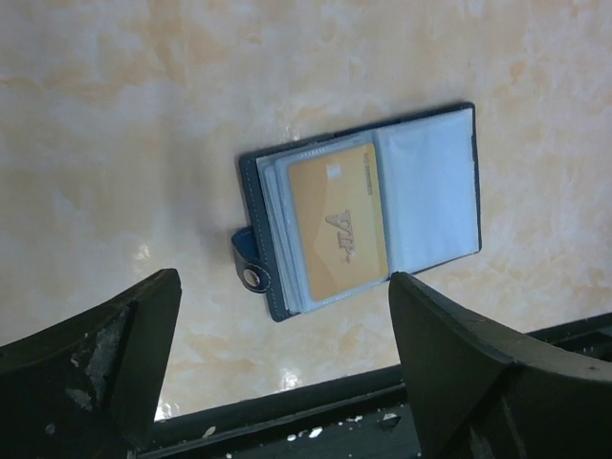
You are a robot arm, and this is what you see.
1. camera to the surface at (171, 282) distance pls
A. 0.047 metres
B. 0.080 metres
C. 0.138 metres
C.
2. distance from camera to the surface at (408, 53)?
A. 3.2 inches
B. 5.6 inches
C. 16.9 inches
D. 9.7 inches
D.
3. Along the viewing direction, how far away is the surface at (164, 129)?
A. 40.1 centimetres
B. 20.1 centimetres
B.
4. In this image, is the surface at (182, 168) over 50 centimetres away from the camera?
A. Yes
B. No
B.
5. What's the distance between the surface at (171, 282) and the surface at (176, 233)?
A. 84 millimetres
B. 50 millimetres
A.
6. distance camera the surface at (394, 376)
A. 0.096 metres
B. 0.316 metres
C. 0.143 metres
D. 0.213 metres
B.
